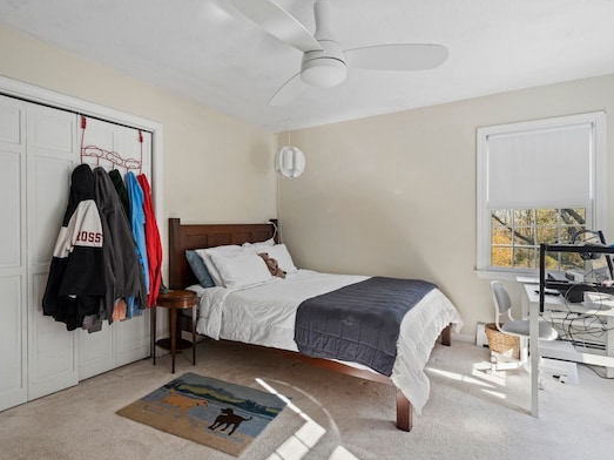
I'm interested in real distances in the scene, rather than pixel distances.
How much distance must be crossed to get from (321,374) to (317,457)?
0.98m

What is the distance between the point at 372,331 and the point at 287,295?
0.85 meters

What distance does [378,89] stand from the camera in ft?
10.6

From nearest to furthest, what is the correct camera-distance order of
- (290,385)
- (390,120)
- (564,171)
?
(290,385) → (564,171) → (390,120)

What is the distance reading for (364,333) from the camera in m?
2.22

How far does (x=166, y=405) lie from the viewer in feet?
7.48

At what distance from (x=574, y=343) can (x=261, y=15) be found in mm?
3577

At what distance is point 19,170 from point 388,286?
9.84ft

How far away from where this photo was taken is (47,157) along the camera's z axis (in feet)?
7.89

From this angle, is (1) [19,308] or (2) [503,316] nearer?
(1) [19,308]

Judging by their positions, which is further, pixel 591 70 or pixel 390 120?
pixel 390 120

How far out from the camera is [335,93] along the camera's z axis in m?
3.30

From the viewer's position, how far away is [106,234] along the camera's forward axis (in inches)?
97.0

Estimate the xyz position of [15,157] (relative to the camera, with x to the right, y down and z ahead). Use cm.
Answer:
(-197, -49, 224)

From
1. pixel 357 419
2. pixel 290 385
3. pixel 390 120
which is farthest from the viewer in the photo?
pixel 390 120

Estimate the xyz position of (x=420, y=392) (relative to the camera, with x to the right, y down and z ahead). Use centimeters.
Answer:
(69, 98, 207)

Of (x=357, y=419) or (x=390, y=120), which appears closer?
(x=357, y=419)

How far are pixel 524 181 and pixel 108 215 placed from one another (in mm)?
3683

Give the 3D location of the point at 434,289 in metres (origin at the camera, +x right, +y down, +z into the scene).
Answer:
(1.23, 0.57, 3.29)

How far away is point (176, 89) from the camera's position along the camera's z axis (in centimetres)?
320

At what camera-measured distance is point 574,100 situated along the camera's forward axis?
3.02 m

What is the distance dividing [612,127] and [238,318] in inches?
139

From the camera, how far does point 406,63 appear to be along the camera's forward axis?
1.95 metres
